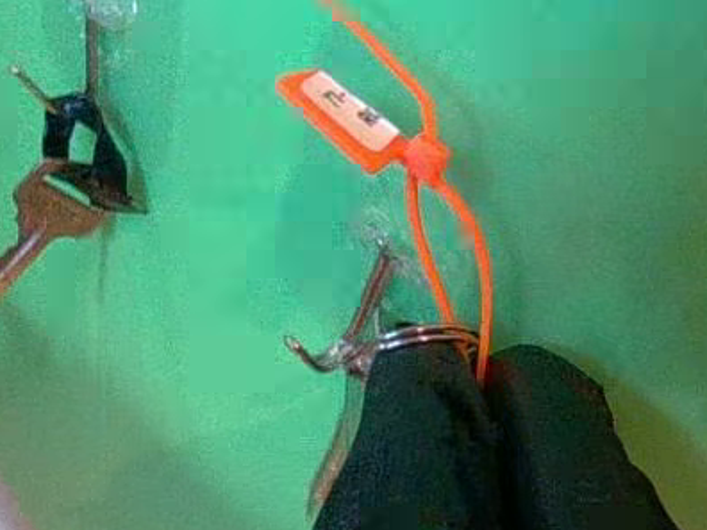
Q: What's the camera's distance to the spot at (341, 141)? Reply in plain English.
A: By my estimate, the spot at (341, 141) is 0.101 meters from the camera.
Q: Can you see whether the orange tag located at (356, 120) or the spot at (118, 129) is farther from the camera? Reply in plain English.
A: Measured from the camera, the farther of the orange tag located at (356, 120) and the spot at (118, 129) is the spot at (118, 129).
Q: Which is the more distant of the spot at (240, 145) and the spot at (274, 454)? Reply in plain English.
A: In this photo, of the spot at (240, 145) and the spot at (274, 454), the more distant one is the spot at (274, 454).
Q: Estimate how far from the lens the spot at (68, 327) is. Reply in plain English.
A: Relative to the camera, the spot at (68, 327) sits at a depth of 0.235 meters.
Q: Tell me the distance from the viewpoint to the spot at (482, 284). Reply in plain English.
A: The camera is separated from the spot at (482, 284) by 0.102 meters.
